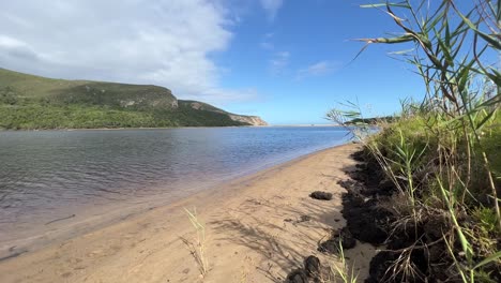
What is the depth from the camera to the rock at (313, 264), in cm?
374.6
